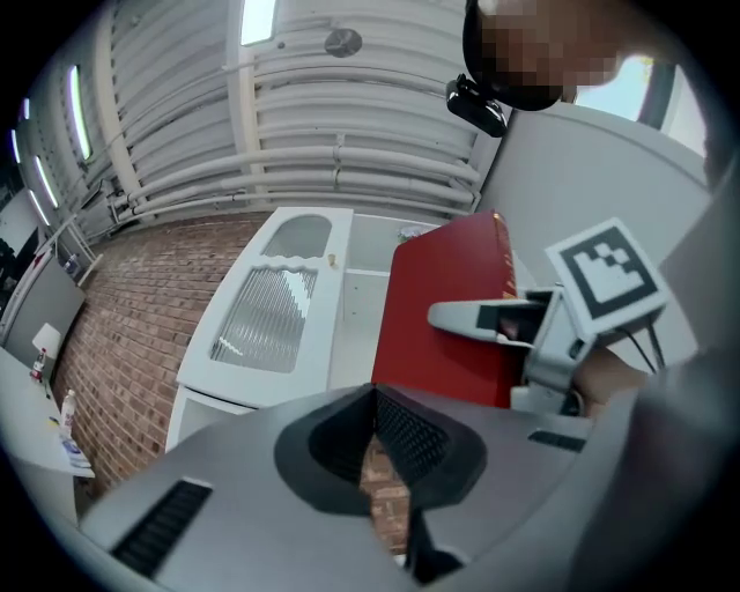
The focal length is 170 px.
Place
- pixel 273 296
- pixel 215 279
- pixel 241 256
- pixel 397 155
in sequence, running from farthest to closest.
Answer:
1. pixel 397 155
2. pixel 215 279
3. pixel 241 256
4. pixel 273 296

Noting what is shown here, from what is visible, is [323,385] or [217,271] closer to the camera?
[323,385]

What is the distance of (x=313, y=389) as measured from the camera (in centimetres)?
24.6

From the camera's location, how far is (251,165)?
1.01 metres

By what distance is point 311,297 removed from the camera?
1.151ft

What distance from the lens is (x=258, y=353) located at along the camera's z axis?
27.4 centimetres

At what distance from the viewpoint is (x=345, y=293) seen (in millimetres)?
478

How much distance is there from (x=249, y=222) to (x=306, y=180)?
0.54 m

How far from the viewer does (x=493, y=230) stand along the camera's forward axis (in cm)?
16.4

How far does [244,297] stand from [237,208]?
1425 millimetres

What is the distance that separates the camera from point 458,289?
181mm

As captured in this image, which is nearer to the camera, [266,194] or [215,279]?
[215,279]

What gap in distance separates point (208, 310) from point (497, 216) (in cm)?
53.8

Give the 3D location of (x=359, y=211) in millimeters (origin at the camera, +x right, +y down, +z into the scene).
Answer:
(-94, -657, 1274)

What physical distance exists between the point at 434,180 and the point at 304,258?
144.1cm

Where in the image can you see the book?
[445, 271]

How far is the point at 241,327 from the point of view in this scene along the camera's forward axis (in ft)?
0.98

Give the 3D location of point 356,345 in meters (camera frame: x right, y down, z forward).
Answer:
(-0.046, 0.159, 0.545)
